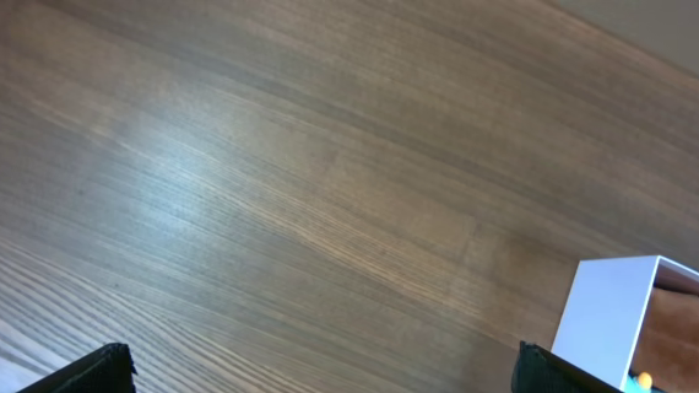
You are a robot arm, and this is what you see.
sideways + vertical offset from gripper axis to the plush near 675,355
0.299 meters right / 0.178 meters down

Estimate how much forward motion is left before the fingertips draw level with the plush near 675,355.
~0.183 meters

